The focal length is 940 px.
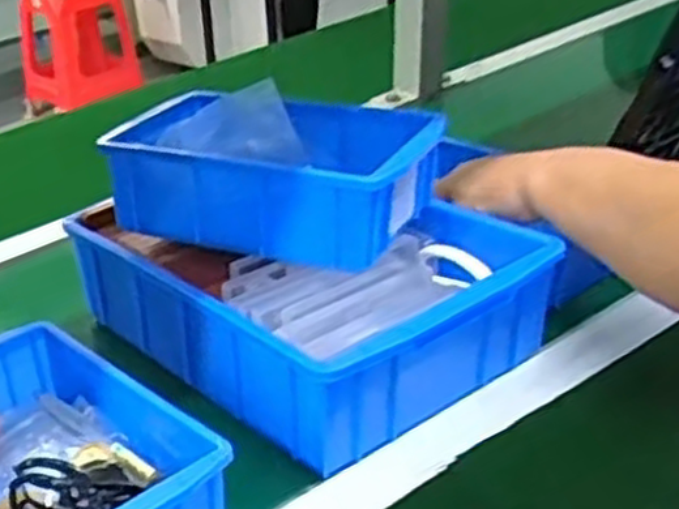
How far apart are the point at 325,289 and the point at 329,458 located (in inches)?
4.15

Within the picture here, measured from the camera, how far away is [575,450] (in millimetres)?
570

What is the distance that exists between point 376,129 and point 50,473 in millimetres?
337

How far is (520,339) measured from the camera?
0.637m

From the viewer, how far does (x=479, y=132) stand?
124.8cm

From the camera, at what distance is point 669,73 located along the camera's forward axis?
74.8 cm

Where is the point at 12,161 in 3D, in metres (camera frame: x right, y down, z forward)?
(-0.368, -0.106, 1.020)

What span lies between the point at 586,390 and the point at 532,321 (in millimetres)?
57

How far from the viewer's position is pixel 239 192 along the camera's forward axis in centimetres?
59.1

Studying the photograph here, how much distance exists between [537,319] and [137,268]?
0.263 meters

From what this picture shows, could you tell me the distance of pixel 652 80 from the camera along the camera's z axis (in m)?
0.748

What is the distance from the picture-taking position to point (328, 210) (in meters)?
0.567

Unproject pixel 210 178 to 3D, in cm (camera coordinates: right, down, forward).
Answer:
(-8.4, -4.7, 59.5)

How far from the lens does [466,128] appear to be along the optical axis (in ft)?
4.135

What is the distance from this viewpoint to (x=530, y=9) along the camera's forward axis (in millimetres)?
1392

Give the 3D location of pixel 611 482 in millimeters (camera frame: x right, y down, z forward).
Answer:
(144, 127, 542)

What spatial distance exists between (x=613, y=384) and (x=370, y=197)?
19.7 centimetres
